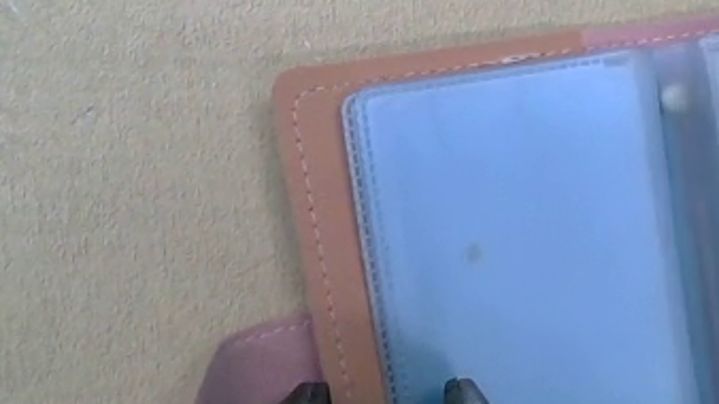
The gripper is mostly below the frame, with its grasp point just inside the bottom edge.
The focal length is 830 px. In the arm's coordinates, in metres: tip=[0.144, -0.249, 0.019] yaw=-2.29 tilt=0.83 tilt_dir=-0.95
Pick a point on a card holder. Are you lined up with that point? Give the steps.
Card holder: at (707, 258)
Where the gripper would land, going straight down: (385, 398)
Gap right in the picture ≈ 0.062 m
Gap up in the picture ≈ 0.025 m
Picture right, in the arm's axes = (cos(yaw), sin(yaw)) = (cos(-2.29), sin(-2.29)) = (-0.659, -0.752)
Picture up, in the arm's axes = (-sin(yaw), cos(yaw)) = (0.752, -0.659)
Move = gap right × picture right + gap up × picture up = 0.062 × (-0.659, -0.752) + 0.025 × (0.752, -0.659) = (-0.022, -0.063) m
New position = tip + move = (0.144, -0.249) + (-0.022, -0.063) = (0.122, -0.312) m
Distance to move = √((-0.022)² + (-0.063)²) = 0.067 m
Lined up (within 0.02 m)? 0.067 ≥ 0.02, so no
